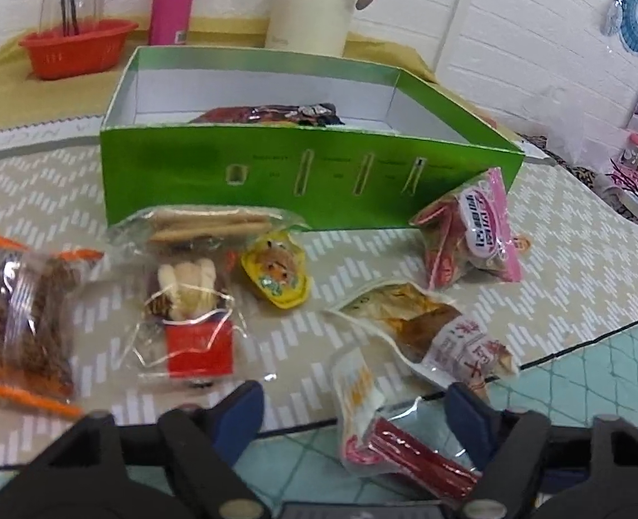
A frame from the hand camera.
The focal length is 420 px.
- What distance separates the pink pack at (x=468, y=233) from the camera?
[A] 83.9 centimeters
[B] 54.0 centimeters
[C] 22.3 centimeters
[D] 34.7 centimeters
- [C]
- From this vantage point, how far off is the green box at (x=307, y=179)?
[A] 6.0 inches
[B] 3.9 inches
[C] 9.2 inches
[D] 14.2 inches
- [C]
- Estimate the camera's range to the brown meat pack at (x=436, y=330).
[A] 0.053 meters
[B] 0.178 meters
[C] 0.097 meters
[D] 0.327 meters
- [B]
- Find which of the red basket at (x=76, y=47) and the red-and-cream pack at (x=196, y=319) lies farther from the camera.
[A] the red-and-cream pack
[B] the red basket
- [B]
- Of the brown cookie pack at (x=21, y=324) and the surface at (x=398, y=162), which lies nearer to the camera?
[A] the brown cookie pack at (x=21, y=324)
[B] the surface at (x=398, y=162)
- [A]
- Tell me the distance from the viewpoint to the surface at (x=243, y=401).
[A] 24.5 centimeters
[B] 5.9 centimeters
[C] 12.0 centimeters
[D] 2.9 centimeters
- [C]
